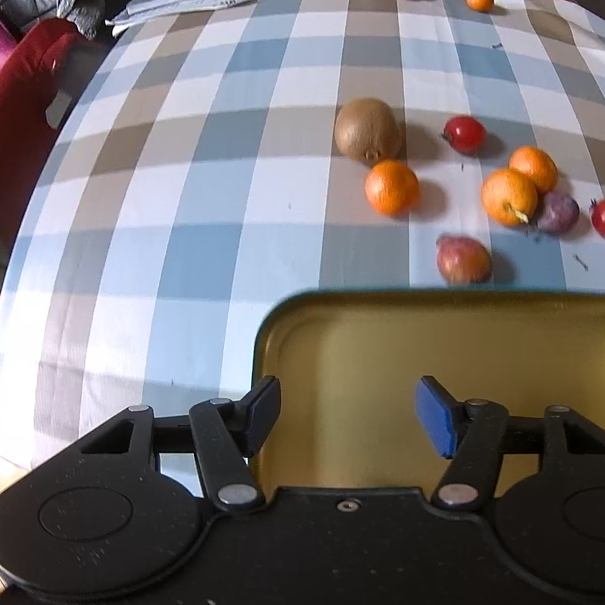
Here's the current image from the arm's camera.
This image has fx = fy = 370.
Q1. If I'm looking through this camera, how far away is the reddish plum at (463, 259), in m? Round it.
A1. About 0.23 meters

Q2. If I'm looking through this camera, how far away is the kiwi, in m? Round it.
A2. About 0.25 meters

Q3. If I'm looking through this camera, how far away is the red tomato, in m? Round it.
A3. About 0.27 meters

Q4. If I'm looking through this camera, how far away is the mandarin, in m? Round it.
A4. About 0.25 meters

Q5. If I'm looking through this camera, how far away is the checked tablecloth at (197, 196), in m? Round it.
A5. About 0.29 meters

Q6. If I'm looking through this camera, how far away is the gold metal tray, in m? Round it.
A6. About 0.24 meters

